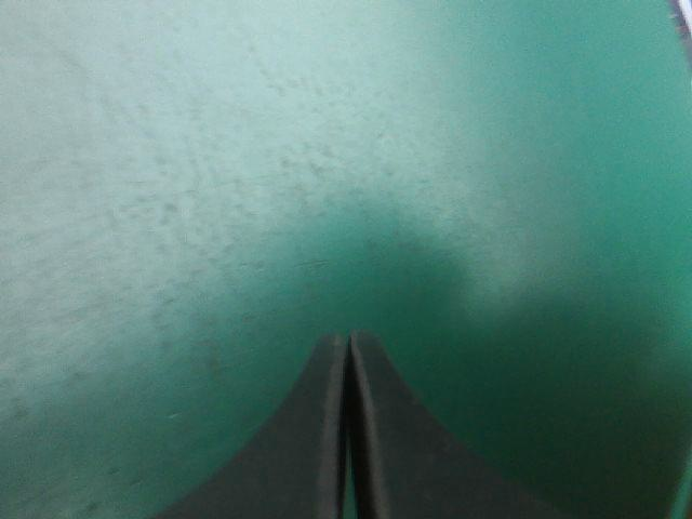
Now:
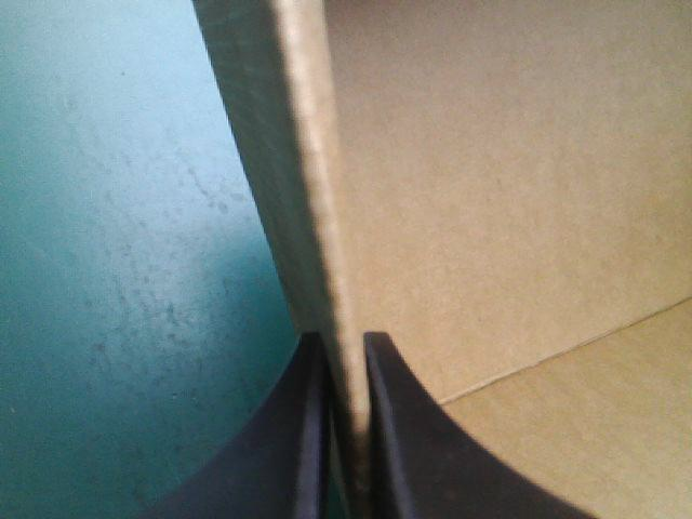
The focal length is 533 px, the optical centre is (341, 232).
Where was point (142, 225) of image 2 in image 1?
[231, 106]
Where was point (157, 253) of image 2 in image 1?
[246, 136]
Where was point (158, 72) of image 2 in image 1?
out of view
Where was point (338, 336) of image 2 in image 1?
moved
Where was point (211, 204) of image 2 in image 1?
[289, 101]
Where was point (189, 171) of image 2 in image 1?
[269, 65]
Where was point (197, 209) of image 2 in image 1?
[277, 102]
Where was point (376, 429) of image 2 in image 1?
on the gripper
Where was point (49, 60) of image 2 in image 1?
out of view
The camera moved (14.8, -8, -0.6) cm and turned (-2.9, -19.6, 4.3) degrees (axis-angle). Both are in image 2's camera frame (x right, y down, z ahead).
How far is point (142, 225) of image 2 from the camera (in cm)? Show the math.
In image 1: (231, 106)
Lens distortion: small
With the camera's turn undone = (231, 106) rotated by (2.9, 19.6, -4.3) degrees = (405, 81)
Disparity in x = 405 - 142 = 263 px
Pixels from centre = 405 - 341 = 64 px
Depth = (focal length * move right - pixels from centre * move ahead) / disparity = (533 * 14.8 - 64 * (-0.6)) / 263 = (7888.4 - (-38.4)) / 263 = 7926.8 / 263 = 30.1 cm
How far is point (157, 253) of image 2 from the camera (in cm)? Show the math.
In image 1: (246, 136)
Lens distortion: small
With the camera's turn undone = (246, 136) rotated by (2.9, 19.6, -4.3) degrees = (422, 109)
Disparity in x = 422 - 157 = 265 px
Pixels from centre = 422 - 341 = 81 px
Depth = (focal length * move right - pixels from centre * move ahead) / disparity = (533 * 14.8 - 81 * (-0.6)) / 265 = (7888.4 - (-48.6)) / 265 = 7937 / 265 = 30.0 cm
